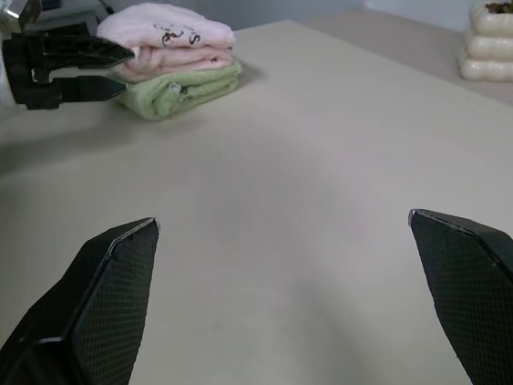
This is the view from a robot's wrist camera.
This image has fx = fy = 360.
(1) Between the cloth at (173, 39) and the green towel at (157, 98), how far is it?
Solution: 7.3 centimetres
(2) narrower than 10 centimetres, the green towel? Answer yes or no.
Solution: yes
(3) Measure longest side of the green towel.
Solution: 14.8 centimetres
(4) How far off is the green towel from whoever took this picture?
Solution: 42.1 centimetres
